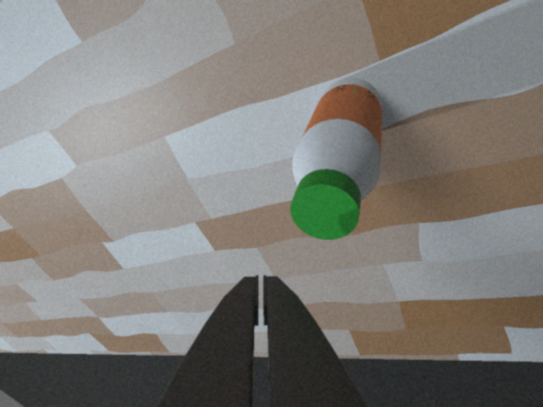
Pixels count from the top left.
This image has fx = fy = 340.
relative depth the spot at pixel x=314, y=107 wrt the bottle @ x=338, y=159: 0.097 metres
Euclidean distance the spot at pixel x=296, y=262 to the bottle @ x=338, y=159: 0.213 metres
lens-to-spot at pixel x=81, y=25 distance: 0.261 metres
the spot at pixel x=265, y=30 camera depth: 0.227 metres
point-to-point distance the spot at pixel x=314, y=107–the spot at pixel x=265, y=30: 0.062 metres
